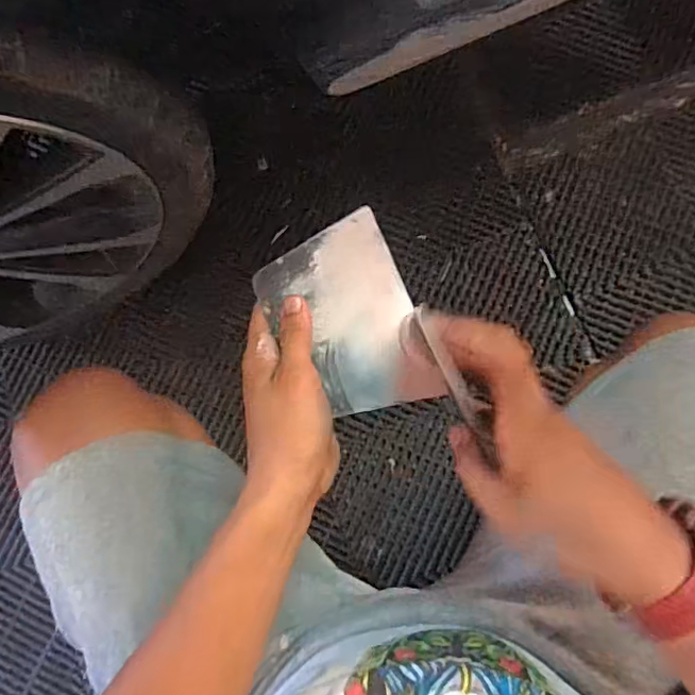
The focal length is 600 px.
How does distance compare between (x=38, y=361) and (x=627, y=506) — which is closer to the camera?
(x=627, y=506)

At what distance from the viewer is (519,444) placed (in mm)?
323

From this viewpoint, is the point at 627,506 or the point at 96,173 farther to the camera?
the point at 96,173

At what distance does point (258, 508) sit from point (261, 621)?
74 mm

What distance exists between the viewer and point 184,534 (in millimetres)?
489

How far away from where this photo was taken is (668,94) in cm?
87.9

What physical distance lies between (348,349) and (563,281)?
54.6cm

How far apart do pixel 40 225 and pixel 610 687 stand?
0.673 meters

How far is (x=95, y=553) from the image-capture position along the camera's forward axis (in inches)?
18.19

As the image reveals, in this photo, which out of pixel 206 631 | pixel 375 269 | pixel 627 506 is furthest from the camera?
pixel 375 269

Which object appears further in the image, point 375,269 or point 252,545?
point 375,269

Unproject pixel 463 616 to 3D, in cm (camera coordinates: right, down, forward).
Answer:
(9.0, 20.8, 47.1)

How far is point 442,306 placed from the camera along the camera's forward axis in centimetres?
85.5

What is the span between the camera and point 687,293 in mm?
843

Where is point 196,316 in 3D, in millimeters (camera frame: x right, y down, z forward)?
(-234, -50, 911)

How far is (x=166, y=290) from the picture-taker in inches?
35.28

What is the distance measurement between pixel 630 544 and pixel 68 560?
40.2cm

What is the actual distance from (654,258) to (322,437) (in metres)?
0.678

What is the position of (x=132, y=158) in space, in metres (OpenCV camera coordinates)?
(-0.201, -0.176, 0.545)

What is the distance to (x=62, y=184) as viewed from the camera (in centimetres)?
53.8

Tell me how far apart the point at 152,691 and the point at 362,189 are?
69.9cm

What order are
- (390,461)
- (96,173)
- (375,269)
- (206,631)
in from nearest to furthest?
(206,631)
(375,269)
(96,173)
(390,461)

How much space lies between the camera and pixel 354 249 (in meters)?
0.424
